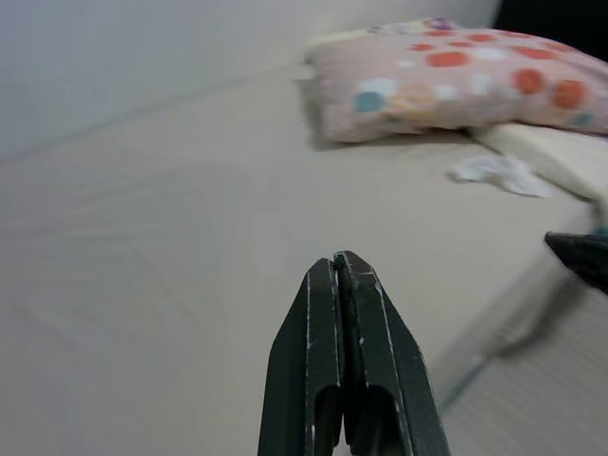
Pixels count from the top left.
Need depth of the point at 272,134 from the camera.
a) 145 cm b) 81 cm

b) 81 cm

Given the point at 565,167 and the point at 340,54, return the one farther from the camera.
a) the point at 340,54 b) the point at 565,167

a) the point at 340,54

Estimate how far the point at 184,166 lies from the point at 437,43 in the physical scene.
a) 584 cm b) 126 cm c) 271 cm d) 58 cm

d) 58 cm

